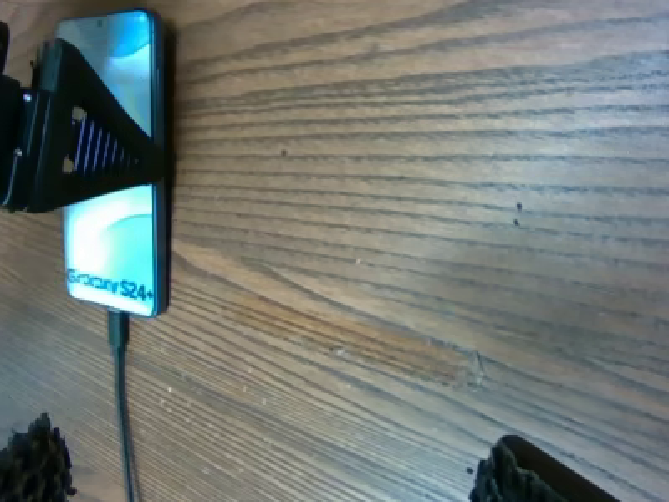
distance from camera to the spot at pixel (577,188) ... 0.196 m.
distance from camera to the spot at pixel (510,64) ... 0.203 m.
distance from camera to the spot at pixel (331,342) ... 0.246 m.
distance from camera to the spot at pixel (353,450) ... 0.245 m.
